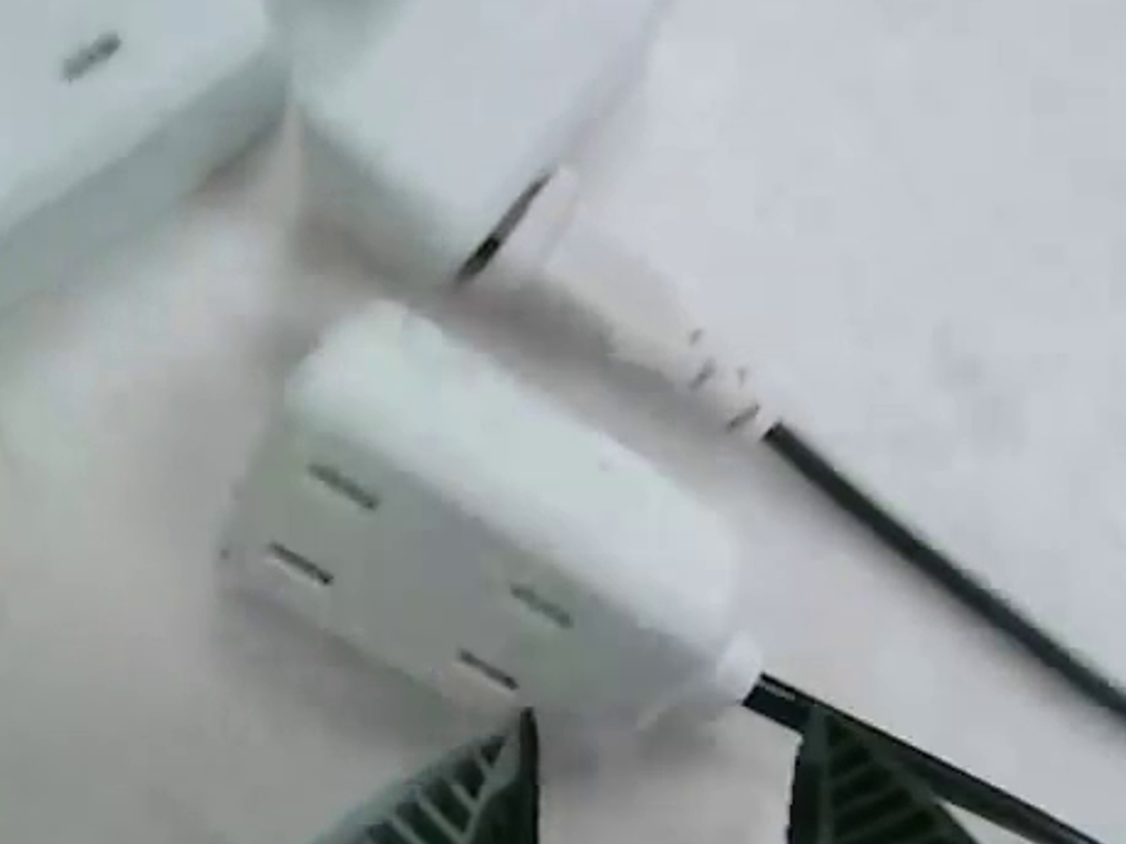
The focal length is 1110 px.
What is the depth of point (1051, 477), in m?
0.135
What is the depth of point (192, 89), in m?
0.106
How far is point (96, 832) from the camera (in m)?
0.120
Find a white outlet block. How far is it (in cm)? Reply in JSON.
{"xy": [477, 536], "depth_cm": 10.5}
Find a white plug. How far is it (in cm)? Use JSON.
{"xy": [467, 109], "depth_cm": 10.3}
